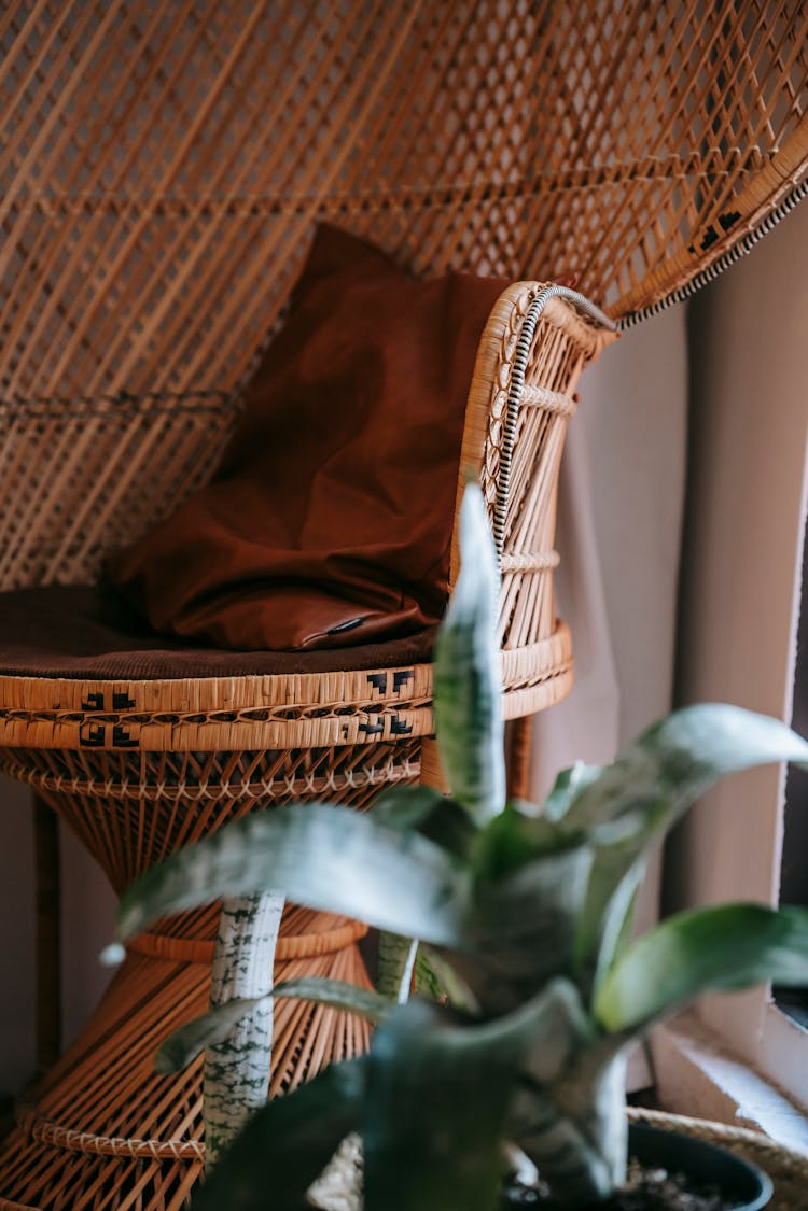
Prompt: Checking: how far is the chair armrest @ (x=527, y=438) from my camera right now? Tell me briefly.
Response: 1.49 m.

Prompt: Compute the depth of the rust-colored pillow @ (x=330, y=468) in camera coordinates. Tell me briefly.
Response: I'd estimate 1.66 m.

Prompt: What's the depth to the braided rattan trim @ (x=282, y=945)? Tell me briefly.
Response: Around 1.57 m.

Prompt: is the spot at pixel (x=52, y=503) nearer to camera compared to the green leaf @ (x=311, y=873)
Response: No.

Prompt: In the actual world, the green leaf @ (x=311, y=873) is how far from the chair armrest @ (x=527, y=438)? Tell me briefly.
Response: They're about 0.65 m apart.

Prompt: Find the distance between the spot at pixel (x=245, y=97) and the camera. Tell me briefly.
Response: Roughly 1.89 m.

Prompt: What depth does the camera see the spot at pixel (x=306, y=432) at? Tell me briefly.
Response: About 1.72 m from the camera.

